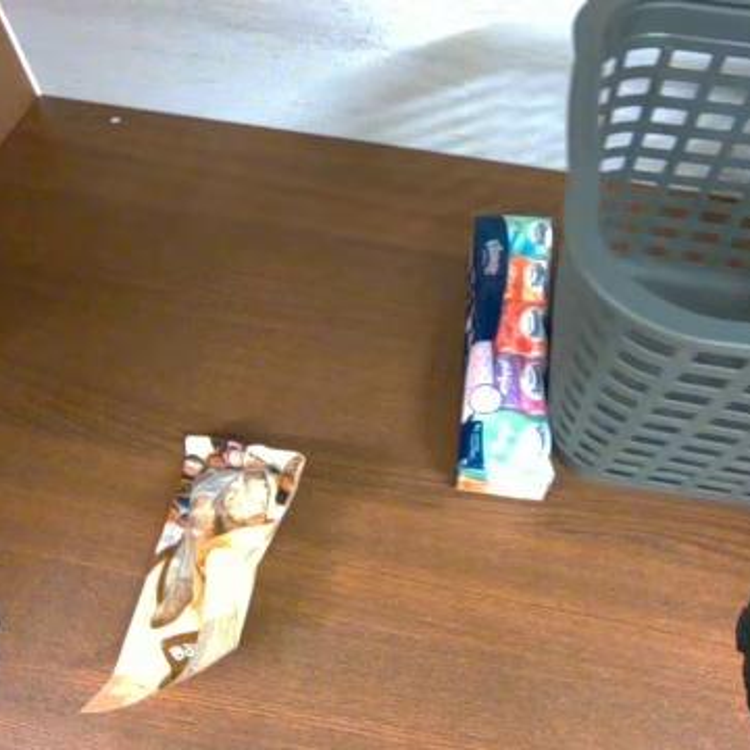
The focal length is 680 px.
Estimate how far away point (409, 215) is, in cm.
71.9
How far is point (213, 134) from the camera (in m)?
0.78
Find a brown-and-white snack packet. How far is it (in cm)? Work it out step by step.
Location: (238, 478)
Edges: (153, 693), (248, 446)
Apparent size = √((248 − 153)² + (693 − 446)²) = 265 px
Physical size ≈ 18.2 cm
Depth = focal length × physical size / apparent size = 680 × 18.2 / 265 = 46.7 cm
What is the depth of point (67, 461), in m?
0.56
